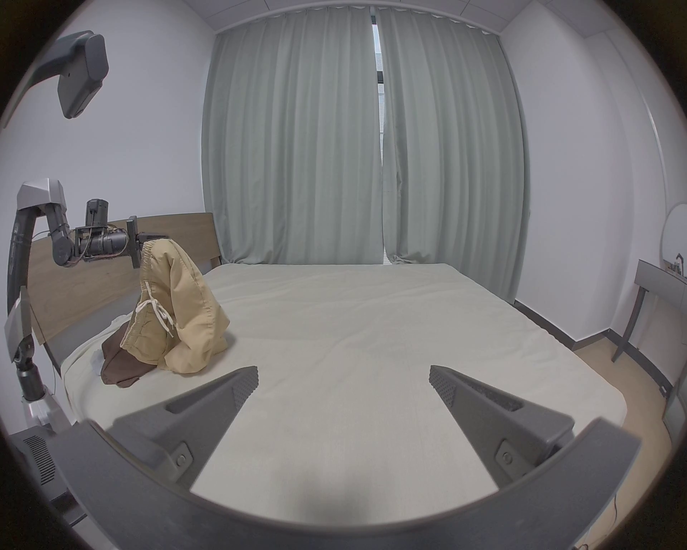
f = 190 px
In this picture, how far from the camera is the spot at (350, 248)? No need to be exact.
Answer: 146 centimetres
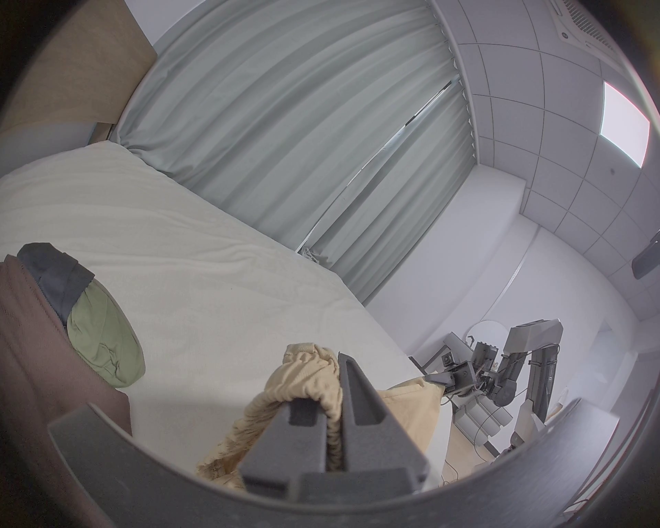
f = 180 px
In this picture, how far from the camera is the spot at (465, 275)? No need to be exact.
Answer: 189 centimetres
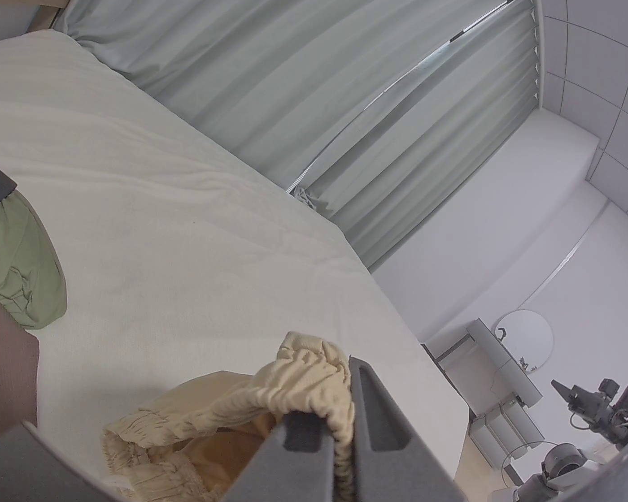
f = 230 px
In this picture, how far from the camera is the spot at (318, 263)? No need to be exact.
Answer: 87 centimetres
